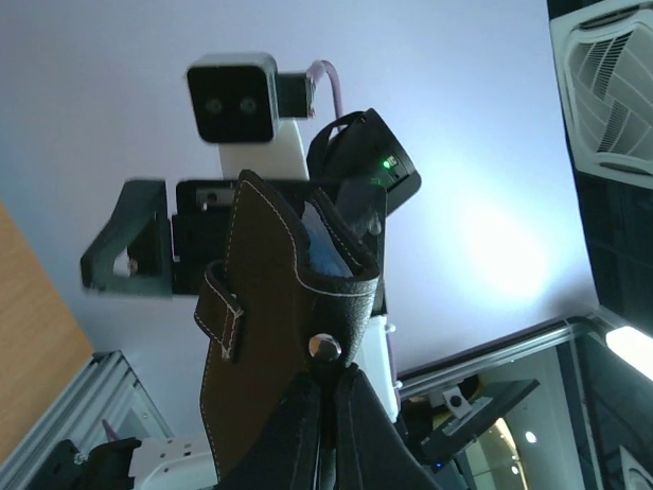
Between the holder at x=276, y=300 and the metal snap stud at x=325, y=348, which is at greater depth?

The holder

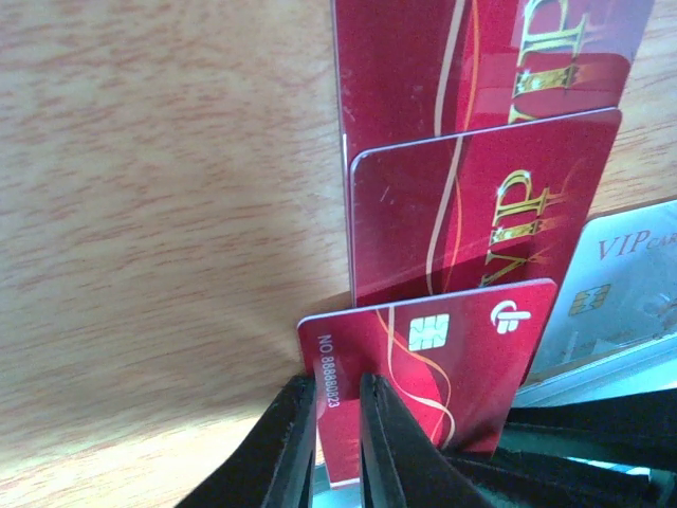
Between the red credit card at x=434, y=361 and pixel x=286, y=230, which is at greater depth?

The red credit card at x=434, y=361

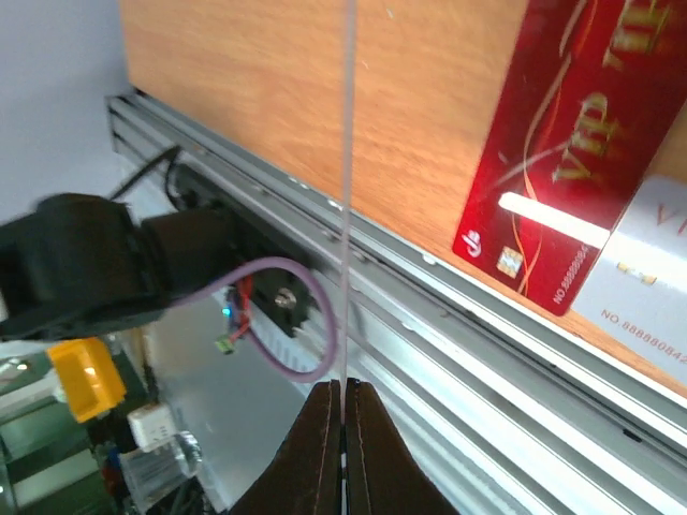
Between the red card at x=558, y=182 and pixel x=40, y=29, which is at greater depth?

Pixel x=40, y=29

